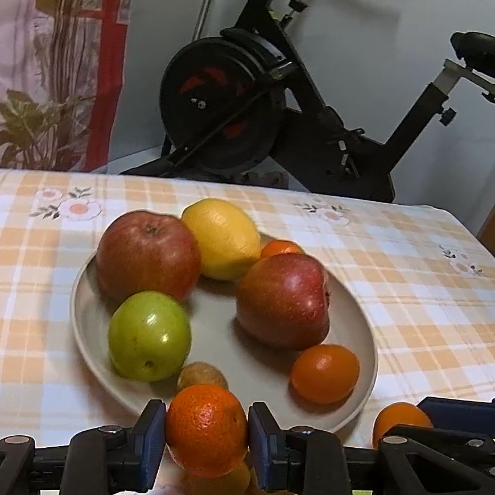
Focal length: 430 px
> Is there more horizontal room between the small orange located at (326, 372) and the left edge of the photo than between it and the right edge?
yes
> Scanning this photo from top to bottom, which do you reach first, the small orange located at (326, 372) or the lemon located at (228, 236)?
the lemon
> If both were identical tools, which would look smaller to this wrist camera, the green apple located at (149, 337) or the exercise bike located at (225, 113)?
the exercise bike
> If you tore the picture into two strips with a vertical tear separating the small orange located at (326, 372) from the lemon located at (228, 236), which strip would the lemon located at (228, 236) be on, the left or right strip?
left
> Tearing strips off a print of this image starting at its bottom, which of the lemon located at (228, 236) or the exercise bike located at (225, 113) is torn away first?
the lemon
> Turning the photo upside down by spinning it 180 degrees, on which side would the green apple located at (149, 337) appear, left or right?
right
